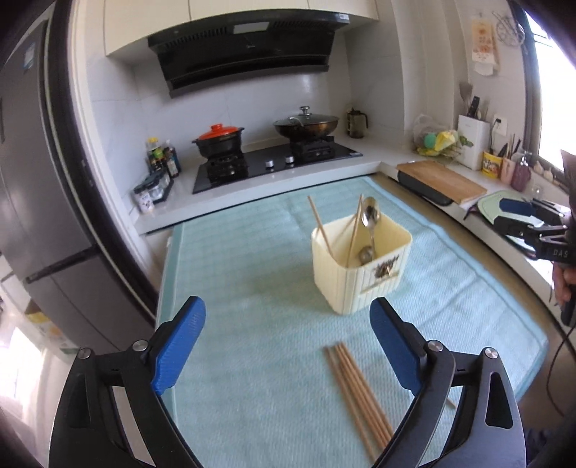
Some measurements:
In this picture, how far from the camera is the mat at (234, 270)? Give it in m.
Approximately 0.530 m

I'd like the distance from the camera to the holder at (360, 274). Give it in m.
Approximately 0.324 m

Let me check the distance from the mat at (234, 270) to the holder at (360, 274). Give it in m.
Approximately 0.317 m

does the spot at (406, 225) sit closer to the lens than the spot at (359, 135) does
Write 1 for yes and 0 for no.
1

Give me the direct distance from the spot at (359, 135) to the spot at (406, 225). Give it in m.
Approximately 0.881 m

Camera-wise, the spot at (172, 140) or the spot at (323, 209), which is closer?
The spot at (323, 209)

